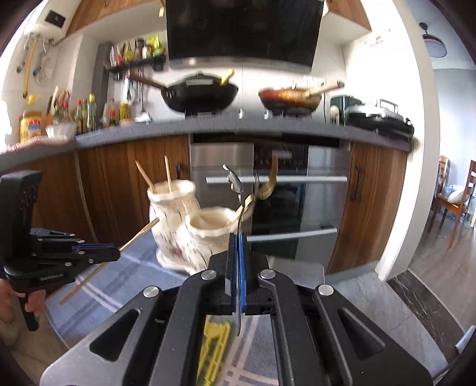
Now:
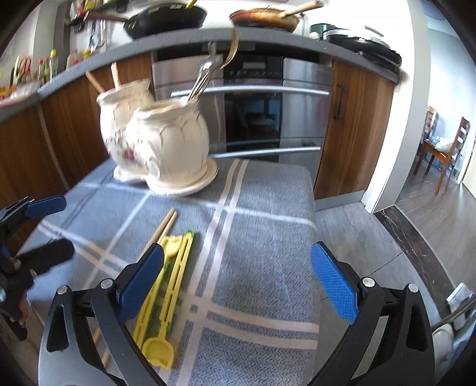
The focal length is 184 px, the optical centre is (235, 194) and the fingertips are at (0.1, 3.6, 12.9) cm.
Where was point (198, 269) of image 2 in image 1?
[234, 348]
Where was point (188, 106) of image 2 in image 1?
[234, 230]
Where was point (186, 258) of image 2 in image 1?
[226, 341]
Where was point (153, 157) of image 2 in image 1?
[202, 264]
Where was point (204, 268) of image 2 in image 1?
[238, 347]
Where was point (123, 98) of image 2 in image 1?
[174, 205]
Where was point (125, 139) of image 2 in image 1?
[175, 240]
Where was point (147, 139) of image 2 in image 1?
[198, 250]
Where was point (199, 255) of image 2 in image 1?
[235, 338]
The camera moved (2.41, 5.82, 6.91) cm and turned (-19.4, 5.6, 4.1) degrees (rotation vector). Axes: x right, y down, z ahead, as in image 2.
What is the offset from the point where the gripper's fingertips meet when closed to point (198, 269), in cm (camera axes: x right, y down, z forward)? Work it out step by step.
Same point in image 1: (234, 348)
Lens distortion: too large to triangulate
Estimated depth ≈ 15.6 cm
Right of the camera ≈ -3.4 cm
Down from the camera ≈ 6.8 cm
From the fingertips = (right, down, depth) − fingertips = (-3.4, 6.8, 15.6) − (0.1, 3.6, 12.9) = (-3.5, 3.2, 2.7) cm
If I closed now, would that point be between the fingertips? no
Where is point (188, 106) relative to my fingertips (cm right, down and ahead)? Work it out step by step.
Same point in image 1: (234, 230)
Lens distortion: too large to triangulate
Estimated depth ≈ 17.2 cm
Right of the camera ≈ -4.9 cm
Down from the camera ≈ -9.3 cm
From the fingertips = (right, down, depth) − fingertips = (-4.9, -9.3, 17.2) − (0.1, 3.6, 12.9) = (-5.0, -12.9, 4.3) cm
If I closed now, would that point be between the fingertips? no
